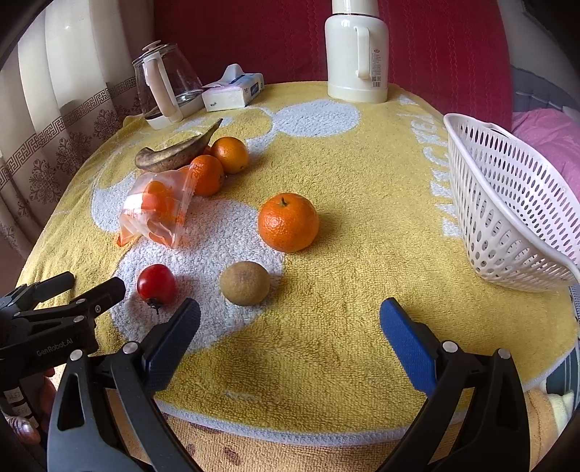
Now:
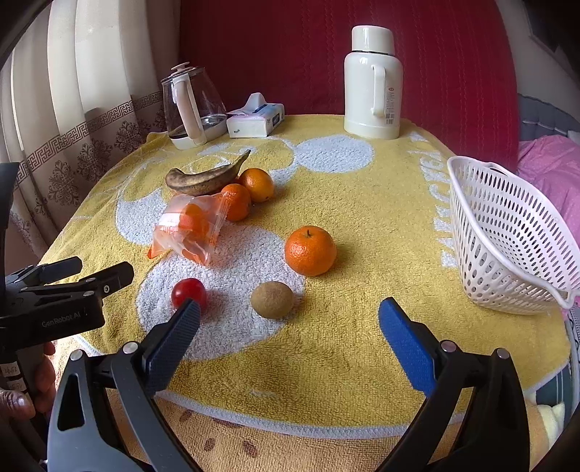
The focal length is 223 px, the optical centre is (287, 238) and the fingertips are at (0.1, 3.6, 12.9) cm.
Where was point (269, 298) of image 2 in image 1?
[239, 282]
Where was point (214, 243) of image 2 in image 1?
[182, 222]
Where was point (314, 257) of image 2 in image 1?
[291, 229]
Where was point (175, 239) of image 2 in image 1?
[139, 222]
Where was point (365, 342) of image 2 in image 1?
[358, 330]
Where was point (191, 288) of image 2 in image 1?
[155, 275]
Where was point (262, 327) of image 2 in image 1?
[237, 316]
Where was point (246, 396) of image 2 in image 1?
[221, 398]
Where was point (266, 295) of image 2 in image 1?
[235, 279]
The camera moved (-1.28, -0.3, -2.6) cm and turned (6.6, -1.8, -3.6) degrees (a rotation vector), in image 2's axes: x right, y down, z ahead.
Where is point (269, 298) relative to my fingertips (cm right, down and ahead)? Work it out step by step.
Match in image 1: (239, 282)
Lens distortion: small
With the camera's turn undone = (239, 282) rotated by (-6.6, 1.8, 3.6) degrees = (241, 306)
Shift in x = 241 − 269 = -28 px
Pixels from centre = 241 − 287 = -46 px
Depth = (focal length × move right − pixels from centre × move ahead) ÷ shift = (223 × (-1.28) − (-46) × (-2.6)) ÷ (-28) = (-285.44 − 119.6) ÷ (-28) = -405.04 ÷ (-28) = 14.5 cm
Right of the camera = (x − centre x) × depth ÷ focal length = (269 − 287) × 14.5 ÷ 223 = -1.2 cm
Down from the camera = (y − centre y) × depth ÷ focal length = (298 − 238) × 14.5 ÷ 223 = 3.9 cm
Offset = (right, down, depth) − fingertips = (-1.2, 3.9, 14.5) − (0.1, 3.6, 12.9) = (-1.3, 0.3, 1.6) cm
Would closing now pinch that exact spot? maybe
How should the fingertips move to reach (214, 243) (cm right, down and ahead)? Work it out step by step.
Match in image 1: (182, 222)
Lens distortion: too large to triangulate
Estimated depth ≈ 19.2 cm
Right of the camera ≈ -6.5 cm
Down from the camera ≈ 0.4 cm
Offset = (right, down, depth) − fingertips = (-6.5, 0.4, 19.2) − (0.1, 3.6, 12.9) = (-6.6, -3.2, 6.3) cm
Would closing now pinch that exact spot? no
